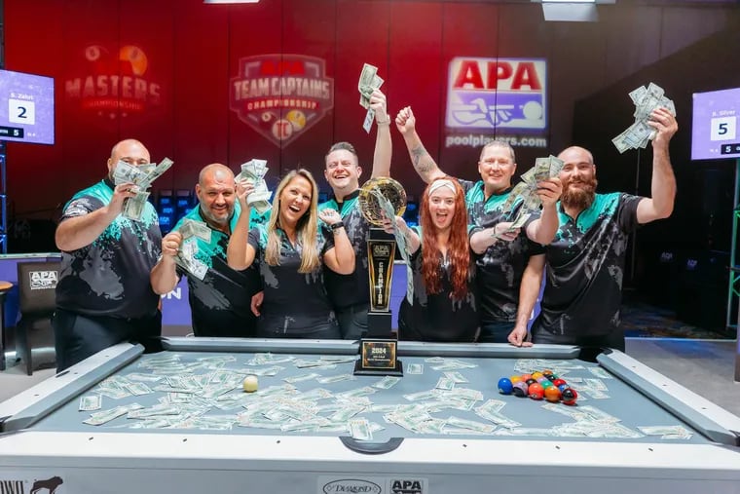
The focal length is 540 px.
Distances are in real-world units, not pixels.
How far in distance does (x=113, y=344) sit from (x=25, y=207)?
20.8ft

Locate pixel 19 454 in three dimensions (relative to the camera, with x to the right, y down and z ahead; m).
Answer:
(-0.78, 0.46, 1.20)

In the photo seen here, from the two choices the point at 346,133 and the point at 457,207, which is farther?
the point at 346,133

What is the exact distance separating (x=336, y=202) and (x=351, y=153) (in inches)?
10.9

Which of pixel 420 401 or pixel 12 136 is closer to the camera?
pixel 420 401

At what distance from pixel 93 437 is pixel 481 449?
904mm

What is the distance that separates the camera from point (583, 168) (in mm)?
2484

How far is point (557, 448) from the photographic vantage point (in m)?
1.24

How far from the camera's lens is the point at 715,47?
274 inches

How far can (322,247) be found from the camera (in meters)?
2.47

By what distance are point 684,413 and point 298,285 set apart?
1.51 m

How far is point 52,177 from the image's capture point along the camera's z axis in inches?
293

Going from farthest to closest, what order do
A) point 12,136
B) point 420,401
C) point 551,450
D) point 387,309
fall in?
point 12,136, point 387,309, point 420,401, point 551,450

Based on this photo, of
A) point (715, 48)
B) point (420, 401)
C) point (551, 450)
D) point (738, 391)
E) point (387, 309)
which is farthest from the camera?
point (715, 48)

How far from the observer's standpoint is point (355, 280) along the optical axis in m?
2.63

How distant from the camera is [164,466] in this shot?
119cm

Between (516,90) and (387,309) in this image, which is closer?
(387,309)

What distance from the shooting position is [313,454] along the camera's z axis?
1.20 m

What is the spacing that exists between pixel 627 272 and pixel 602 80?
2712 millimetres

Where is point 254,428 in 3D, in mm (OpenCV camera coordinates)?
(-292, 458, 1361)

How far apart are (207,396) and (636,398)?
4.28 feet

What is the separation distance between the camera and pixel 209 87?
7.44 meters

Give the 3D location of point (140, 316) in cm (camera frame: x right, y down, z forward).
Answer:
(-101, 31, 238)
